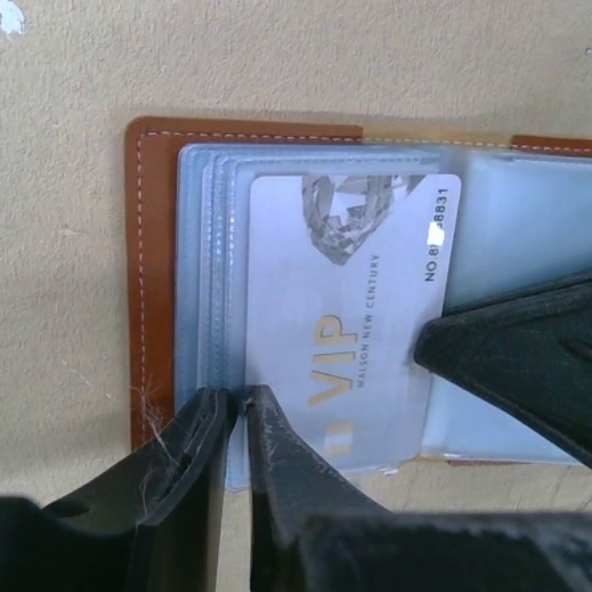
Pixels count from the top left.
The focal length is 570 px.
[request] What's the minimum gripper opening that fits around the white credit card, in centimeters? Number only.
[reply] 4.9
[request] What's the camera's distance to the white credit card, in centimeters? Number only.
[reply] 14.1
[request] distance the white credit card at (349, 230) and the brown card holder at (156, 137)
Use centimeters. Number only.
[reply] 5.1
